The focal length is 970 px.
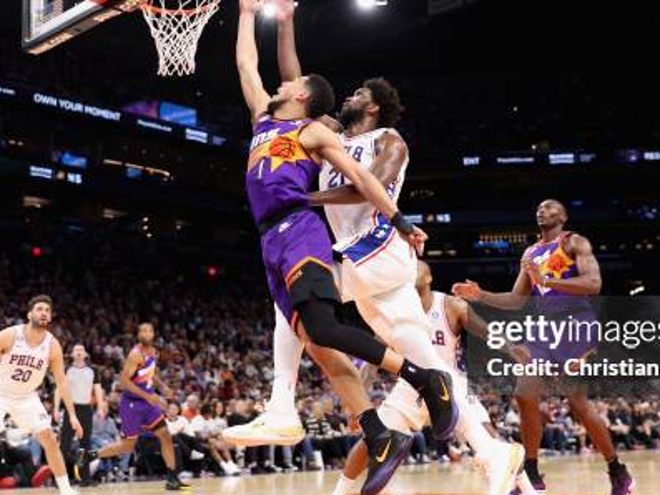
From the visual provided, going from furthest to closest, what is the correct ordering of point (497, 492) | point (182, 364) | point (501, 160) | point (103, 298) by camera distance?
1. point (501, 160)
2. point (103, 298)
3. point (182, 364)
4. point (497, 492)

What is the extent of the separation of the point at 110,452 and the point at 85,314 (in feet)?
38.7

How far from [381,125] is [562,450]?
1633cm

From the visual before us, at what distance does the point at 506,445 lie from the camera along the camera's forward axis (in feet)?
15.6

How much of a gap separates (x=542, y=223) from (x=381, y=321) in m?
2.89

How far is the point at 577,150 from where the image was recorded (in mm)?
35030

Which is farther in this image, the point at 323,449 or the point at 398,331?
the point at 323,449

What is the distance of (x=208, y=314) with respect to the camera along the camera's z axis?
2680cm

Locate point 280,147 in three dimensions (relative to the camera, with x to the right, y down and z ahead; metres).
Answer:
(-0.24, -0.49, 4.72)

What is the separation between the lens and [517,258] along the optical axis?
122 feet

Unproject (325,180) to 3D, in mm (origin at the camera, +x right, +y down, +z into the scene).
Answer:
(-27, -377, 5432)

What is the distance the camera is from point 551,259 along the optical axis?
24.6 ft

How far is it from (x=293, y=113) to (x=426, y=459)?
1398cm

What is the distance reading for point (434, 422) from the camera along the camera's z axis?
451cm

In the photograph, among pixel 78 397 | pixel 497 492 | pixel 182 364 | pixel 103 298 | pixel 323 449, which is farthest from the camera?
pixel 103 298

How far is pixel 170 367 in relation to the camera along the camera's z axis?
19.3 m

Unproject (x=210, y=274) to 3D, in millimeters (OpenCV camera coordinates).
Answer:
(-3789, 868, 31043)

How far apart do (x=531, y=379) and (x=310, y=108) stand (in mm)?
3550

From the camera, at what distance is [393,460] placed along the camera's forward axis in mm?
4390

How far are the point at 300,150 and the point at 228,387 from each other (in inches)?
541

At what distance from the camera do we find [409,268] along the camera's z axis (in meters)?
4.98

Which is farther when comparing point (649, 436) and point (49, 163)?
point (49, 163)
